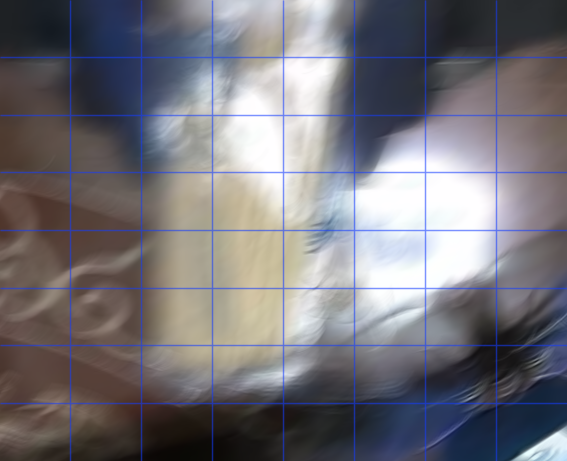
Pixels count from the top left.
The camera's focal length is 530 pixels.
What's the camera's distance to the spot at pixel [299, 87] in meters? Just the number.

0.106

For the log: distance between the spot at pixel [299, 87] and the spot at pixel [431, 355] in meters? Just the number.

0.104

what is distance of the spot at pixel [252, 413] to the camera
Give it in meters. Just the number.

0.173

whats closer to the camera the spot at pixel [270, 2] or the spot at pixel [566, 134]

spot at pixel [270, 2]

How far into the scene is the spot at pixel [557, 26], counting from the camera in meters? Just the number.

0.072

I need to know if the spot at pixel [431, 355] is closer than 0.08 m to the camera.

No

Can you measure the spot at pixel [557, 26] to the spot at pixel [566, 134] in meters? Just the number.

0.076

